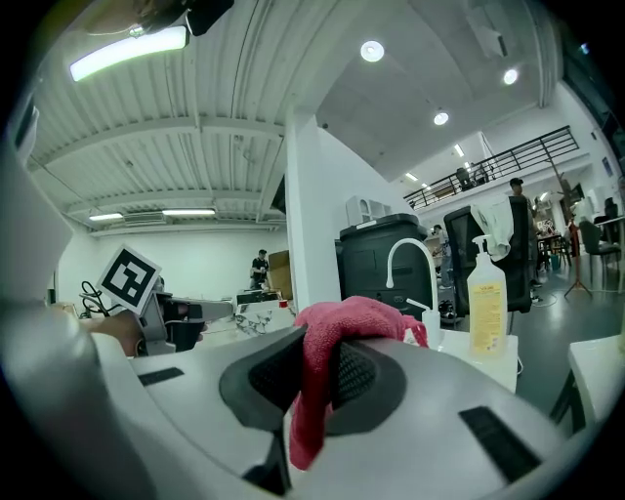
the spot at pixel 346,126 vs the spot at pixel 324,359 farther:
spot at pixel 346,126
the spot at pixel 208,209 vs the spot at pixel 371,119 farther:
spot at pixel 371,119
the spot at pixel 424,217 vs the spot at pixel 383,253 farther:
spot at pixel 424,217
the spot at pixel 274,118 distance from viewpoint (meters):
1.44
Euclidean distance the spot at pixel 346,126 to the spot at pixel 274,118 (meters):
3.60
